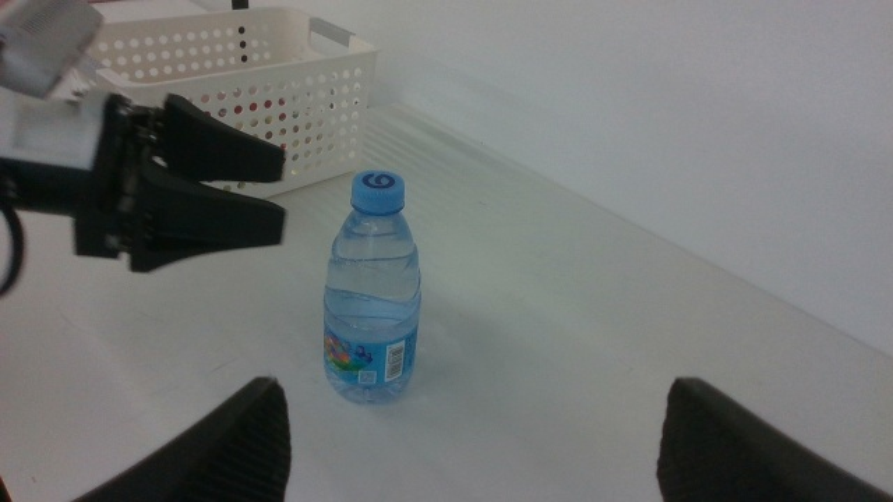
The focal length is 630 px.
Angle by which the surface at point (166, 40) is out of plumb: 2°
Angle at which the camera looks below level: 33°
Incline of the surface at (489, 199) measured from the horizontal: 0°
